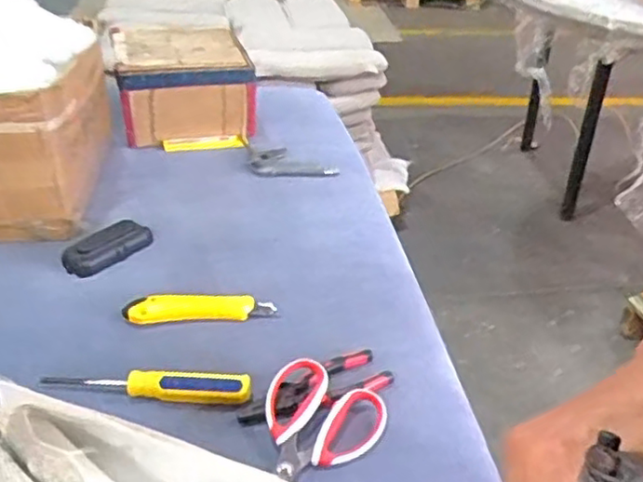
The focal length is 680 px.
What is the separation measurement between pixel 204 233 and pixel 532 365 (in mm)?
1166

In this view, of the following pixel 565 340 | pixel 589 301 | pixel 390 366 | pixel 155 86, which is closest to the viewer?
pixel 390 366

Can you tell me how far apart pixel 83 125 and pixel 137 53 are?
322mm

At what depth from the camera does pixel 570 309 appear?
2.04m

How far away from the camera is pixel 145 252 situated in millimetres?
854

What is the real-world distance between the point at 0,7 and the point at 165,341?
0.52m

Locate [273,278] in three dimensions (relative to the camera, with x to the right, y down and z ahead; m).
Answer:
(-0.059, 0.046, 0.837)

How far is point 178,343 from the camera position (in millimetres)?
719

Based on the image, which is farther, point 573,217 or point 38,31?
point 573,217

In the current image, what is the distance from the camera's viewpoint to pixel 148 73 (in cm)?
105.2

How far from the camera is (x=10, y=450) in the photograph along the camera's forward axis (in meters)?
0.35

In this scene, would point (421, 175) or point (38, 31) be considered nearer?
point (38, 31)

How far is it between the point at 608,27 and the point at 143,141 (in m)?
1.48

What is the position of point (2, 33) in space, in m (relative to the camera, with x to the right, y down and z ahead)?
(-0.426, -0.276, 0.921)

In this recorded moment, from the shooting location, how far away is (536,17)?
95.55 inches

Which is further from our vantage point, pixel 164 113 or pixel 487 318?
pixel 487 318

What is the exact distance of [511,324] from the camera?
77.95 inches

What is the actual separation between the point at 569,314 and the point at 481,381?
0.48 meters

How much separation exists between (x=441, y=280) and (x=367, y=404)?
1575 mm

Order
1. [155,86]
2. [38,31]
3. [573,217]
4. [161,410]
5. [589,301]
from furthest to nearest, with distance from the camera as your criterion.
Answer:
[573,217] → [589,301] → [155,86] → [38,31] → [161,410]

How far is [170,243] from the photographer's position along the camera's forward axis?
88.9 centimetres

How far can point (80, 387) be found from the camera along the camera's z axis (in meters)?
0.66

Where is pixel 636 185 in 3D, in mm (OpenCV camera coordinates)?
(1013, -178, 2153)
